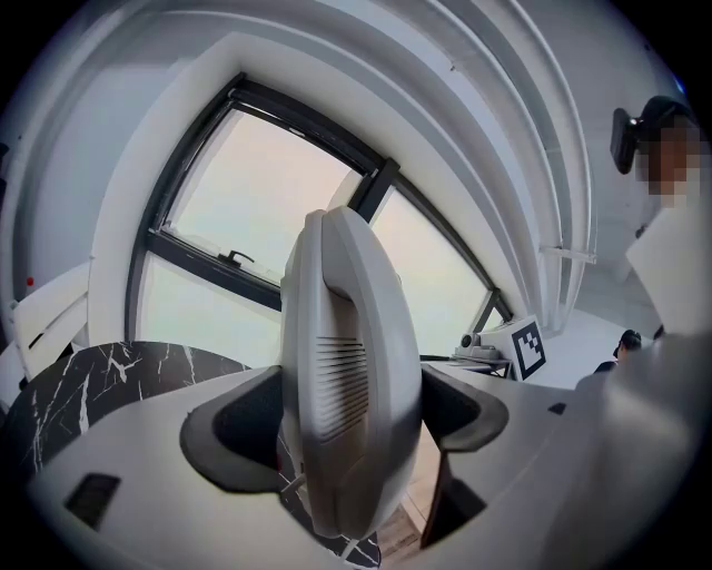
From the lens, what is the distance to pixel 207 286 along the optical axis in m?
0.64

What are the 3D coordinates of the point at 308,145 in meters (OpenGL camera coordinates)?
(-0.214, 0.667, -0.649)

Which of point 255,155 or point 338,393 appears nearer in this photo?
point 338,393

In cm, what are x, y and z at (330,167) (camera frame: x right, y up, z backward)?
(-11.2, 57.6, -71.9)

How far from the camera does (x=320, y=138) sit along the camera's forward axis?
61.2cm

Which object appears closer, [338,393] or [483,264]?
[338,393]

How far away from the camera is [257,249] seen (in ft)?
2.36

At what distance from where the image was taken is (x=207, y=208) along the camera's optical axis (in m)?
0.58

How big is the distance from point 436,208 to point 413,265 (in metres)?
0.40

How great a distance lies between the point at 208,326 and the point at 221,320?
0.291 feet

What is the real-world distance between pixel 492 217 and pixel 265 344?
146.5 cm

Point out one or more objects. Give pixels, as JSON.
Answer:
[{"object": "handset", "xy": [345, 379]}]

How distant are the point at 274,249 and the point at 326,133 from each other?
0.60 meters

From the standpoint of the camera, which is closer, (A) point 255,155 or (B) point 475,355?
(B) point 475,355

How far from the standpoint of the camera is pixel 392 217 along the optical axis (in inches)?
36.37

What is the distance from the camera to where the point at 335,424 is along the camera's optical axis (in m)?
0.09

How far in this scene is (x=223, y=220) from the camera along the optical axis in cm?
62.7

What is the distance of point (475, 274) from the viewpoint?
133.7 cm
